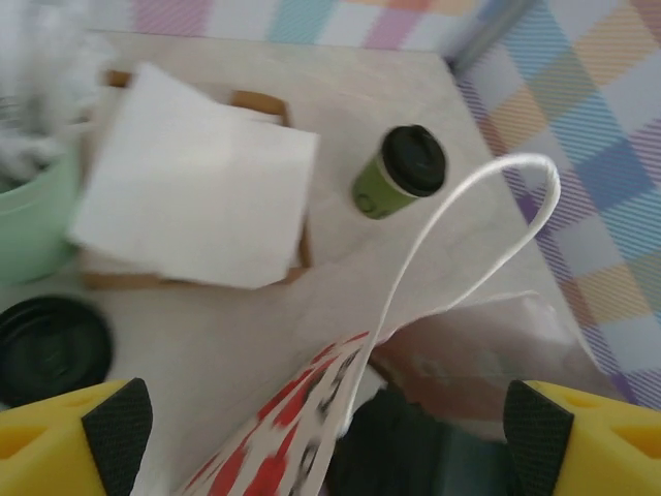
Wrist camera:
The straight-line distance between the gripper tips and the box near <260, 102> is 0.436 metres.
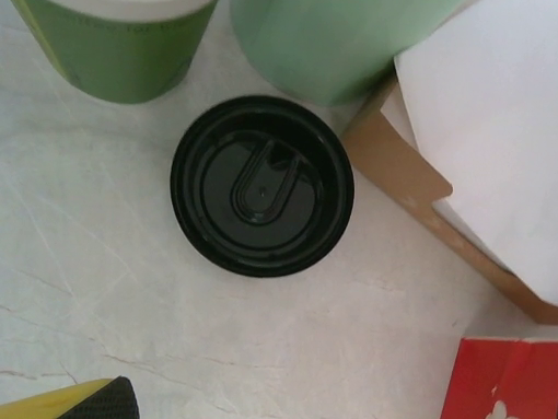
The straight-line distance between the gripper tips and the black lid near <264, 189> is 0.154 metres.
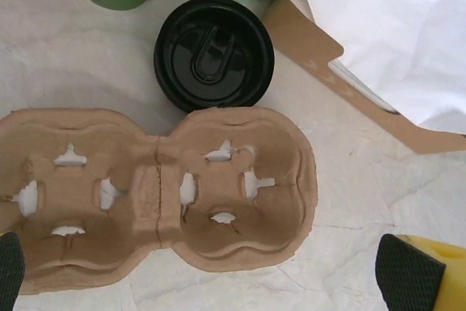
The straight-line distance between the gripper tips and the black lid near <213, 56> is 0.207 metres.
